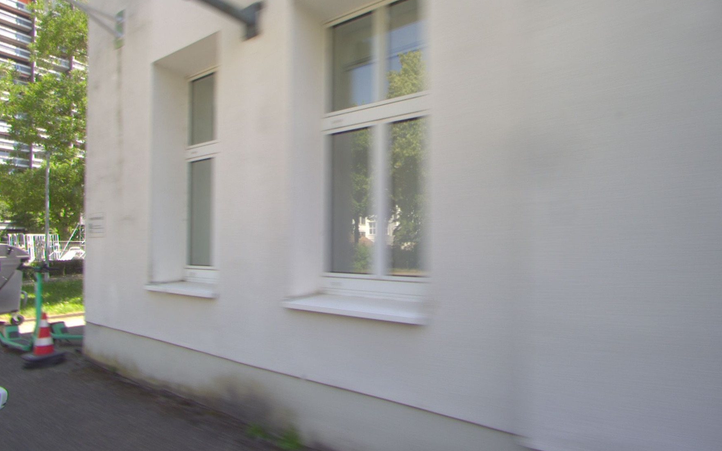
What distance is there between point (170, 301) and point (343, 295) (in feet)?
5.93

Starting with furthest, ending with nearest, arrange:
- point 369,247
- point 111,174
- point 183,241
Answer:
point 111,174 → point 183,241 → point 369,247

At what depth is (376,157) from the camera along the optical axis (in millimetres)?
3109

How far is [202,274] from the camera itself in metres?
4.36

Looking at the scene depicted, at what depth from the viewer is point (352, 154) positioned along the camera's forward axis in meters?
3.83

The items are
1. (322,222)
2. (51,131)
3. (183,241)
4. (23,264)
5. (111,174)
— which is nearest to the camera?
(322,222)

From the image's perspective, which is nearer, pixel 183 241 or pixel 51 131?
pixel 183 241

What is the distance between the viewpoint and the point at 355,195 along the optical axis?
12.6ft

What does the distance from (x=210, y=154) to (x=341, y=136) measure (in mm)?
1780

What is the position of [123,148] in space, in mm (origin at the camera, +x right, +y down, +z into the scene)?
(-2710, -846, 4621)

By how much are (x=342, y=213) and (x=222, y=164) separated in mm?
1423

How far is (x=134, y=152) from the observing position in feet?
14.7

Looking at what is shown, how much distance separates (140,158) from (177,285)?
54.7 inches

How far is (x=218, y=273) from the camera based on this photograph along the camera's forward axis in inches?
164

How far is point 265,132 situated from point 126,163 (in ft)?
7.43

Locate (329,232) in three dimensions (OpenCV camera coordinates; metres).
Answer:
(-0.26, 0.05, 3.37)

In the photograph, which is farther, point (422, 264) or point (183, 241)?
point (183, 241)

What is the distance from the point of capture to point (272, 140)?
3219 millimetres

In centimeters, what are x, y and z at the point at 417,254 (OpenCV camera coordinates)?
(49, 24, 343)

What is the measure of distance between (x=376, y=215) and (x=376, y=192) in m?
0.17

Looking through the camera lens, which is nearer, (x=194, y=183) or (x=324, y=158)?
(x=324, y=158)

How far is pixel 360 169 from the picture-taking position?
379 cm

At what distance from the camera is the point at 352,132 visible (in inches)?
128
